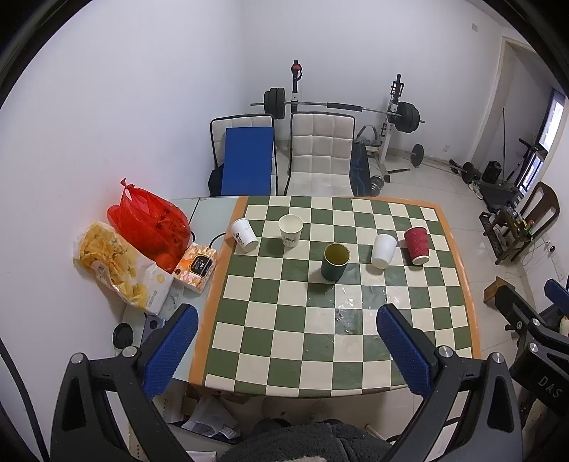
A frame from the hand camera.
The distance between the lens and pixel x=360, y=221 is 30 inches.
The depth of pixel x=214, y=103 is 46 inches.
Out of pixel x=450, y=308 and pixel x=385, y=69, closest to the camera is pixel x=450, y=308.
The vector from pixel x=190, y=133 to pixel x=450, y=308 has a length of 54 inches.
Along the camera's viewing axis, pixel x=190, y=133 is 38 inches out.
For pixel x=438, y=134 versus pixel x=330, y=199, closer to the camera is pixel x=330, y=199.
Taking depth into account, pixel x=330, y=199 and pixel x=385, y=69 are 77 inches apart.
